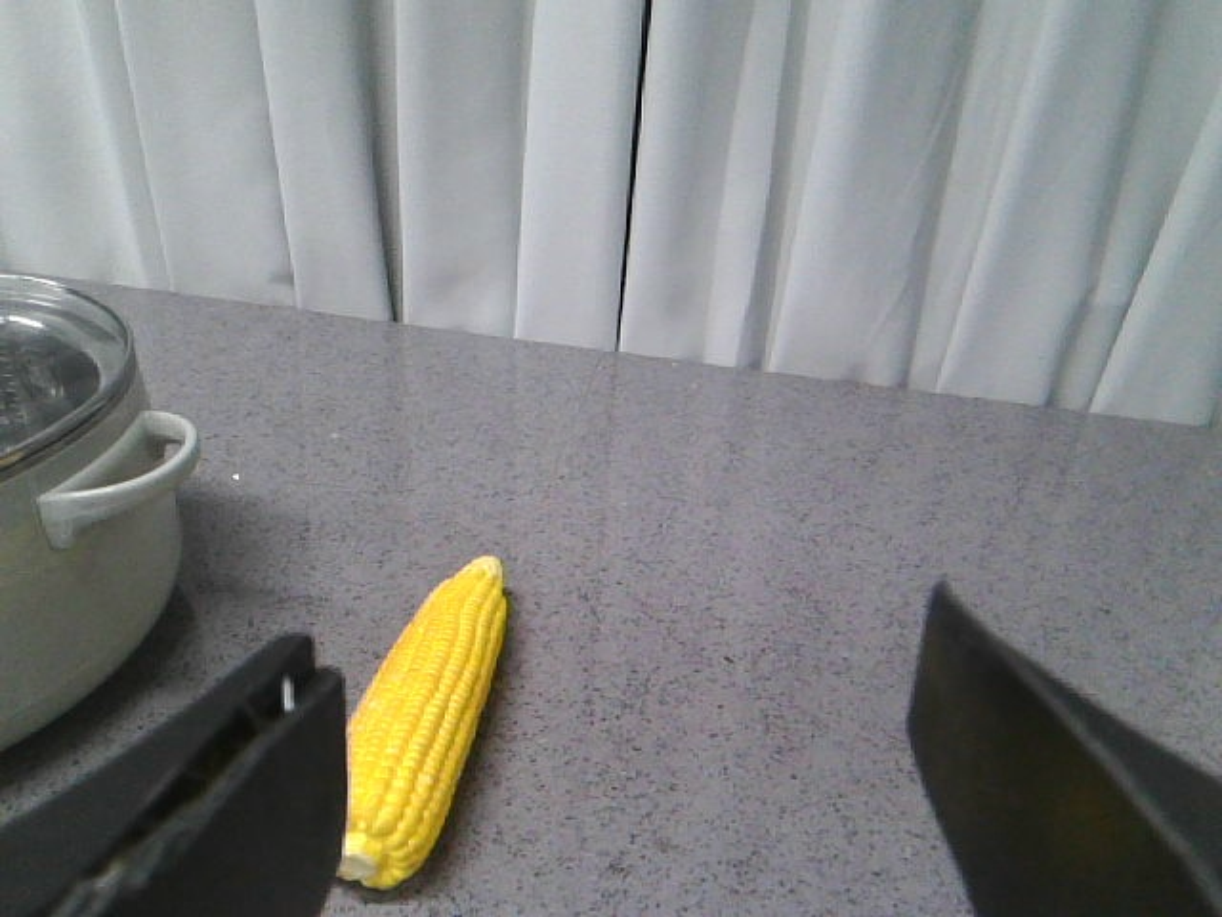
the corn grasp width: 4.7 centimetres.
